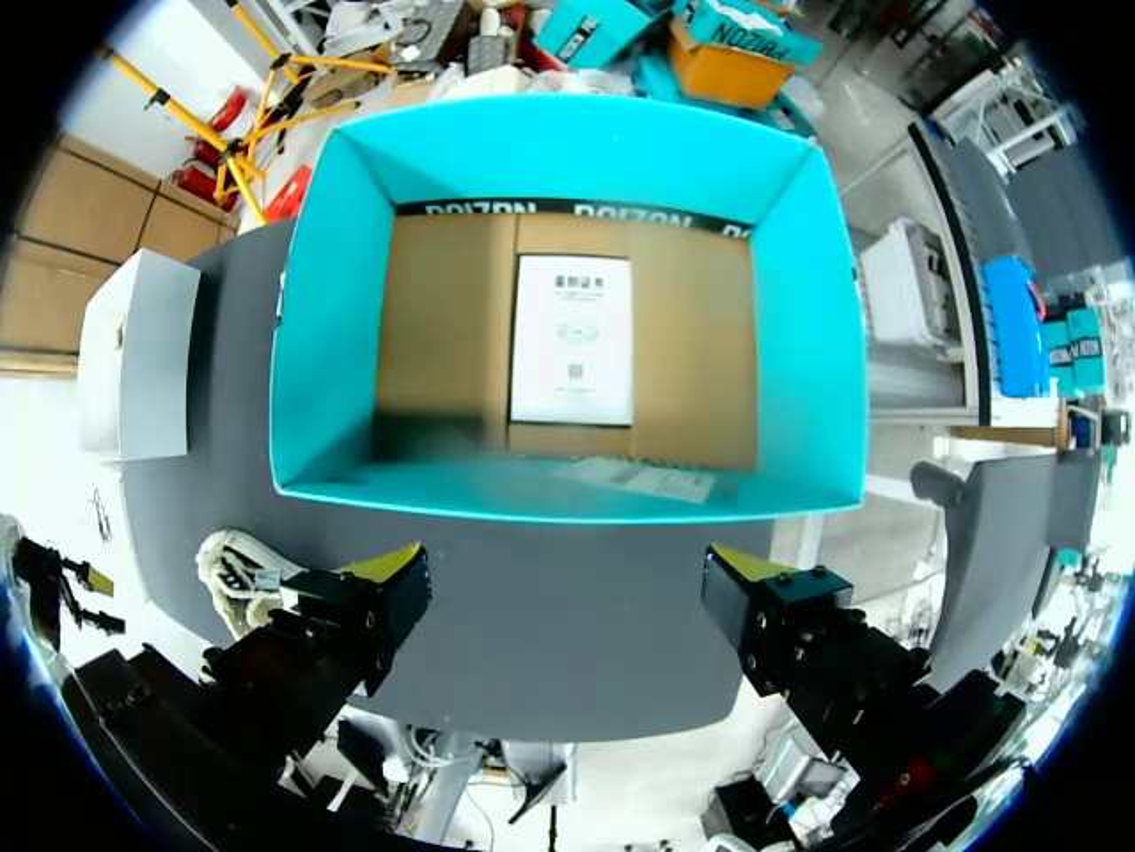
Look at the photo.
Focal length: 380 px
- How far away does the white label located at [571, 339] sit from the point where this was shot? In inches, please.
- About 13.7 in.
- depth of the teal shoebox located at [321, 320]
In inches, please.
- About 9.3 in.
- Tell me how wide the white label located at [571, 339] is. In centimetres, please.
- About 11.2 cm.
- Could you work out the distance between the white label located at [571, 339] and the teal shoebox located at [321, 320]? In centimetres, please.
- About 22.3 cm.
